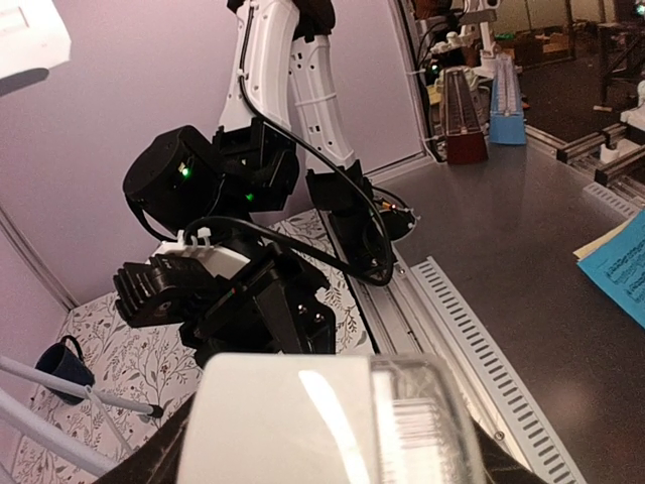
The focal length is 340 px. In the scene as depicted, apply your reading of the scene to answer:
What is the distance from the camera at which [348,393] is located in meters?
0.074

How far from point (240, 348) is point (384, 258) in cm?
34.2

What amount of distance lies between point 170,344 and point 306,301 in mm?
423

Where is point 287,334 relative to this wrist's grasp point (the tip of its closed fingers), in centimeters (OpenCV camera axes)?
(-1.8, 0.3, 9.5)

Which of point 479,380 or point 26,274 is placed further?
point 26,274

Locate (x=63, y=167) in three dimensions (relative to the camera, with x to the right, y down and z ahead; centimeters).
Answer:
(-57.1, -15.5, 61.1)

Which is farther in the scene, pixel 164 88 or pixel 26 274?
pixel 26 274

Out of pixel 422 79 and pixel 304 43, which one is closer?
pixel 304 43

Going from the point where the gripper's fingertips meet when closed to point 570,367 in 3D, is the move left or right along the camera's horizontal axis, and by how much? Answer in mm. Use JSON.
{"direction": "right", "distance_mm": 274}

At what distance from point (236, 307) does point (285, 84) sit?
9.45 inches

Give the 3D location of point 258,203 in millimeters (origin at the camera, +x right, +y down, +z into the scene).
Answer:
(-55, -31, 306)

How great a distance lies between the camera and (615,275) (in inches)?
13.08

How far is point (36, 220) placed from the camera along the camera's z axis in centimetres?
65.0

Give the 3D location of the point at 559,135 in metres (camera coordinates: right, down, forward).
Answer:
(1.849, -0.783, 2.121)

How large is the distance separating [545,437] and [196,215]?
375 mm

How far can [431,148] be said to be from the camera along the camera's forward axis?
29.32 inches

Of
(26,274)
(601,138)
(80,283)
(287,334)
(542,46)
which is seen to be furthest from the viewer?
(542,46)

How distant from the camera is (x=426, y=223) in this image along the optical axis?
0.568 metres

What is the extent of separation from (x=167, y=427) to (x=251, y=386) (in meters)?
0.030

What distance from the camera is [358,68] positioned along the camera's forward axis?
0.642 m

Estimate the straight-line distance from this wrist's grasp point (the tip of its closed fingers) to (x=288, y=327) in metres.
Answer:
0.097

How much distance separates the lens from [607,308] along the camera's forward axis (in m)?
0.316

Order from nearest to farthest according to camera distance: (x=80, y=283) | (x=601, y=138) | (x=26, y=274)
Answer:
(x=601, y=138) → (x=26, y=274) → (x=80, y=283)

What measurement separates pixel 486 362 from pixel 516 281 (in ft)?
0.431

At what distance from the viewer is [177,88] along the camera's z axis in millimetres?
594

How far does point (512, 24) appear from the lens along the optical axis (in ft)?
11.413

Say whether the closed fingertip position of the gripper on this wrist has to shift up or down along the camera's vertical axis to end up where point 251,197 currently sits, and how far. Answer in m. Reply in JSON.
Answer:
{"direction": "up", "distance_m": 0.087}
